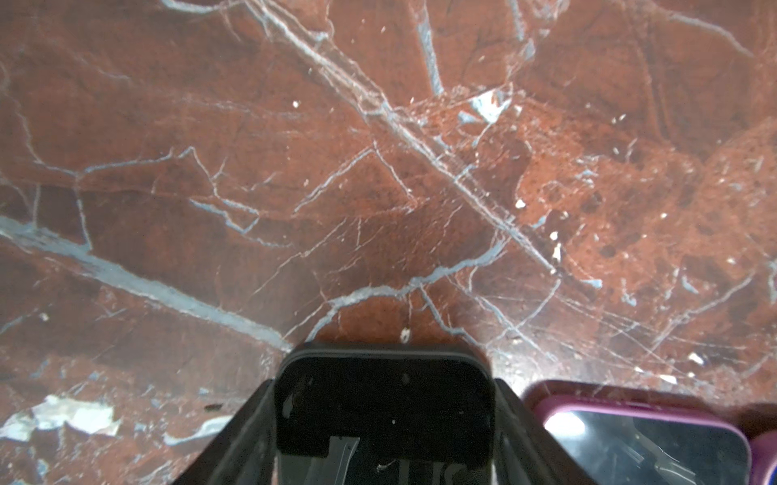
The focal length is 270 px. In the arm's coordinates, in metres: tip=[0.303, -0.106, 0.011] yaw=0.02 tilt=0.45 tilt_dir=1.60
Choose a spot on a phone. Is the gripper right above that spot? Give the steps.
Phone: pixel (632, 443)
Spot straight below the gripper: (387, 394)
Gap right in the image ≈ 0.083 m
Gap up in the image ≈ -0.014 m
Image right, in the arm's axes = (cos(yaw), sin(yaw)) = (cos(0.02), sin(0.02)) = (1.000, 0.020)
Image up, in the arm's axes = (-sin(yaw), cos(yaw)) = (-0.020, 1.000)
Move = gap right × image right + gap up × image up = 0.083 × (1.000, 0.020) + (-0.014) × (-0.020, 1.000) = (0.083, -0.012) m
Goal = tip + move = (0.303, -0.106) + (0.083, -0.012) = (0.386, -0.118) m
Distance to move = √(0.083² + (-0.012)²) = 0.084 m
Lined up (within 0.02 m)? 0.084 ≥ 0.02, so no
